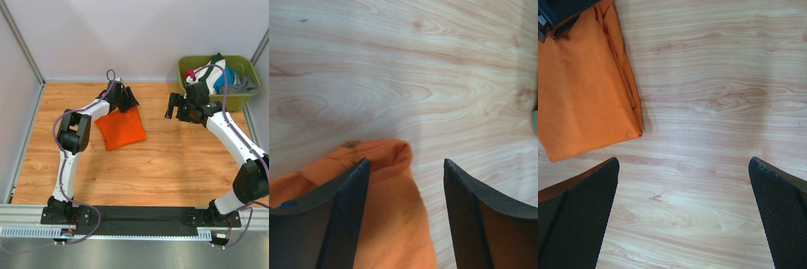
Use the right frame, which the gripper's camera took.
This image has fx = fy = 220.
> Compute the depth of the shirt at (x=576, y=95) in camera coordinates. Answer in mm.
340 millimetres
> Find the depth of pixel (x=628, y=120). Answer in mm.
317 millimetres
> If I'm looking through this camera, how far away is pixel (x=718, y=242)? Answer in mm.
340 millimetres
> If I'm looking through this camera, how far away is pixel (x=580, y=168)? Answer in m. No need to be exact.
0.41 metres
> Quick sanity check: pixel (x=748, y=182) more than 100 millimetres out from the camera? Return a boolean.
true
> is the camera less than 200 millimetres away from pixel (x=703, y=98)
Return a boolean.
false
